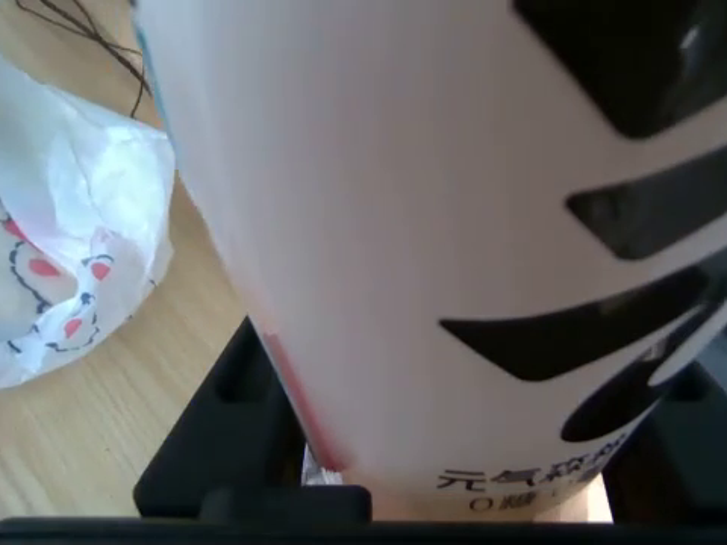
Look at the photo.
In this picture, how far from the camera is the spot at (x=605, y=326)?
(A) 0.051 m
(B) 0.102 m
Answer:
A
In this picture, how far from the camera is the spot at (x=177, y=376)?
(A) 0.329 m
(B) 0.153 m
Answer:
A
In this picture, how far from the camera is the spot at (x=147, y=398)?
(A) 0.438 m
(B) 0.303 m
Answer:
B
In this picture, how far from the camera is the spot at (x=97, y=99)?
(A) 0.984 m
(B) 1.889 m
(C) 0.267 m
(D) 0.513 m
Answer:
D
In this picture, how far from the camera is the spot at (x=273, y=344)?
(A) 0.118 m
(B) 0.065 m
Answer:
B
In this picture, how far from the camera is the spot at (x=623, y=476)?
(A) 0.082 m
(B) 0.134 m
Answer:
A
